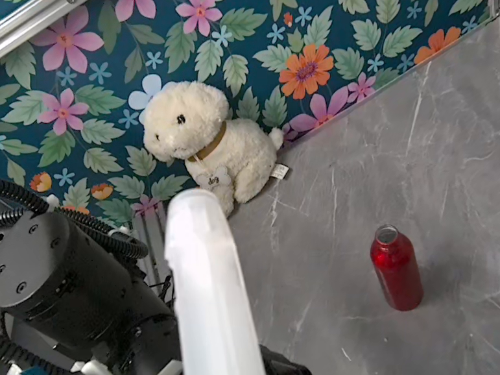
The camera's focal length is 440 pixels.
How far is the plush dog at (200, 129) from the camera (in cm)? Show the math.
Actual size ≈ 22.3 cm
Edges: (156, 94), (265, 182)
Size in the image = √((265 − 156)² + (182 − 94)²) = 140 px
Distance from the camera = focal length × actual size / size in the image = 440 × 22.3 / 140 = 70.1 cm
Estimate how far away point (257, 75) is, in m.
0.753
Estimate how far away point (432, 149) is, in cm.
66.4
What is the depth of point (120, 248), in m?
0.316
